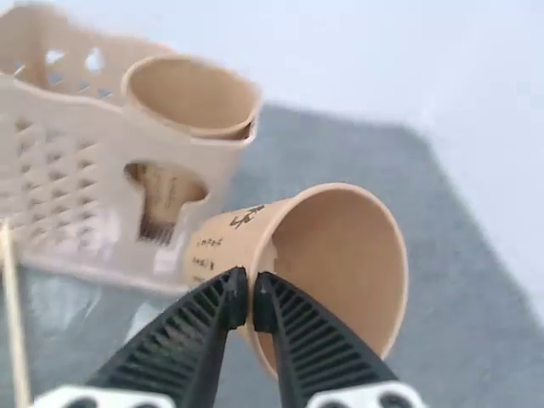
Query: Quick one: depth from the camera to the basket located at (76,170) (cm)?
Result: 22.0 cm.
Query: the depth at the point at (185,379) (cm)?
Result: 8.2 cm.
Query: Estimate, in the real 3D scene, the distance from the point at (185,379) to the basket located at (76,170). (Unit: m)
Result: 0.177 m.
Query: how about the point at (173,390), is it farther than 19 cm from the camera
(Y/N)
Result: N.
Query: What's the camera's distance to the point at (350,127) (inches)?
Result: 22.8 in.
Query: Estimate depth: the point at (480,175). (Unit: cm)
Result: 58.5 cm.
